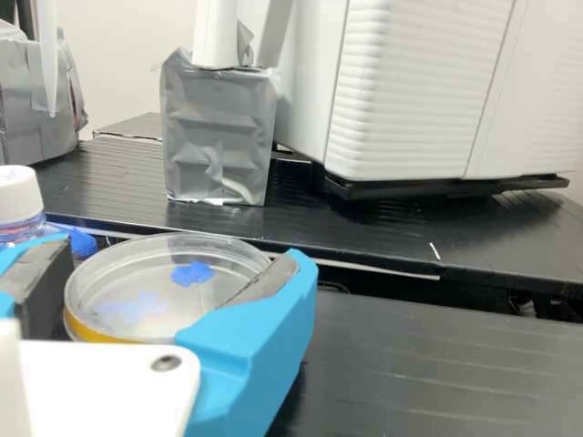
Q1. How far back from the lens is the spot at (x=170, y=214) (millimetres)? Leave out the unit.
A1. 324

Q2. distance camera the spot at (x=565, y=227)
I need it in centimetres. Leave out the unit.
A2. 37.8

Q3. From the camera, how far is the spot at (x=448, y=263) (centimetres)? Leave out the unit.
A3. 28.5

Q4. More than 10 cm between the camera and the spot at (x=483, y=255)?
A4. yes

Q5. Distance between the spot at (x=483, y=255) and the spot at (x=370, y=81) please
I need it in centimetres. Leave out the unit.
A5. 15.6

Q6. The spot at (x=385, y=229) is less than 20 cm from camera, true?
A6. no

